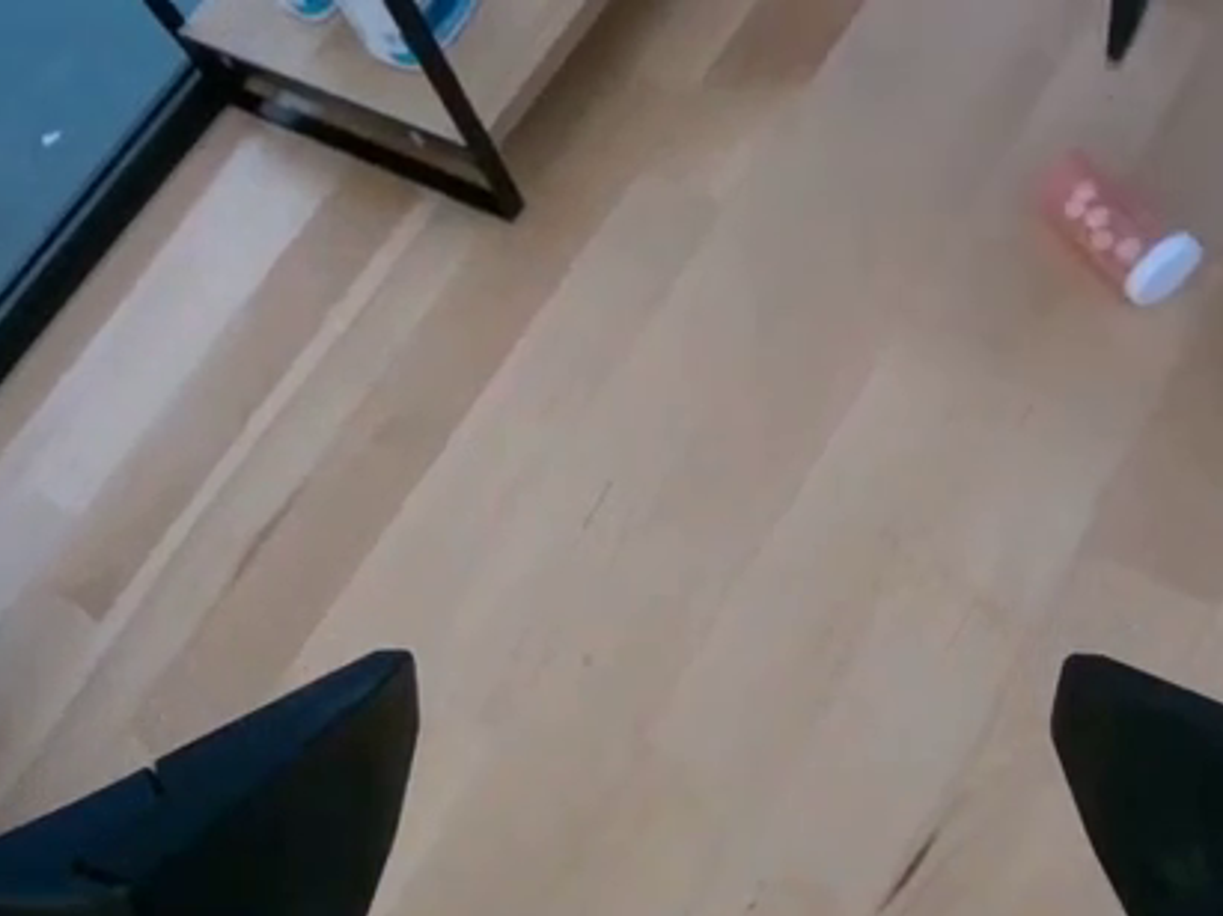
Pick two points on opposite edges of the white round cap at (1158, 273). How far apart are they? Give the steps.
Actual size ≈ 3.3 cm
Edges: (1131, 301), (1194, 238)
Size in pixels = √((1194 − 1131)² + (301 − 238)²) = 89 px
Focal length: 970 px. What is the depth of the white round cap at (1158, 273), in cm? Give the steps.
Depth = focal length × actual size ÷ size in pixels = 970 × 3.3 ÷ 89 = 36.0 cm
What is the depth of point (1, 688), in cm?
41.7
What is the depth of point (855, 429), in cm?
36.4
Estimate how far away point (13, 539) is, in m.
0.45
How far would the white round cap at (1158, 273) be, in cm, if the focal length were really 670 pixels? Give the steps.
Depth = focal length × actual size ÷ size in pixels = 670 × 3.3 ÷ 89 = 24.8 cm
